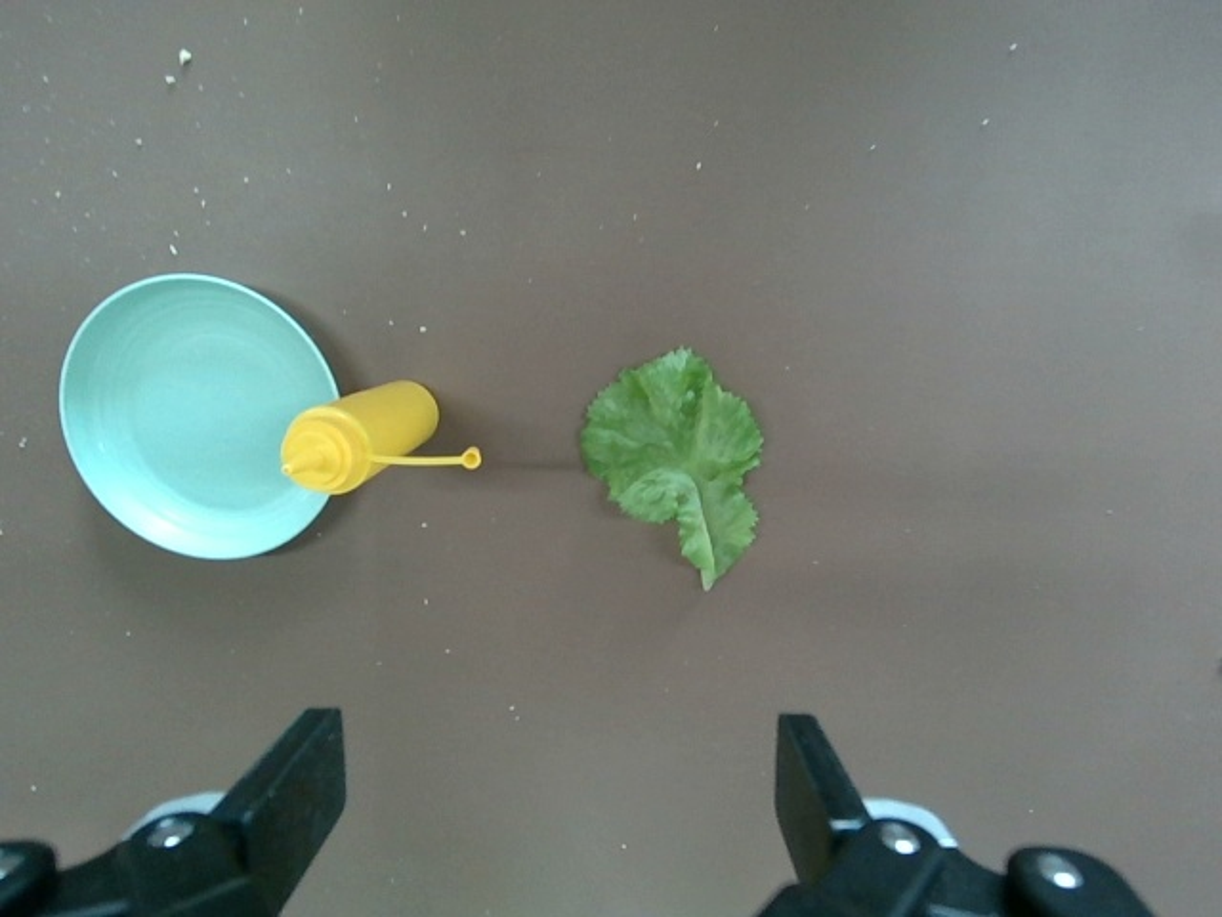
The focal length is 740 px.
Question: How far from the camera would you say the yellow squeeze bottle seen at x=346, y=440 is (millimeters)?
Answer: 376

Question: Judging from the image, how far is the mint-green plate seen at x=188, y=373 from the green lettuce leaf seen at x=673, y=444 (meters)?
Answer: 0.346

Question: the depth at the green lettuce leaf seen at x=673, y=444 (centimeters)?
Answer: 51.6

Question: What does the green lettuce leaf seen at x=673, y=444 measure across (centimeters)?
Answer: 14.5

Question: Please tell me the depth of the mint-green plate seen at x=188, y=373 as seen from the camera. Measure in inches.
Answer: 20.4

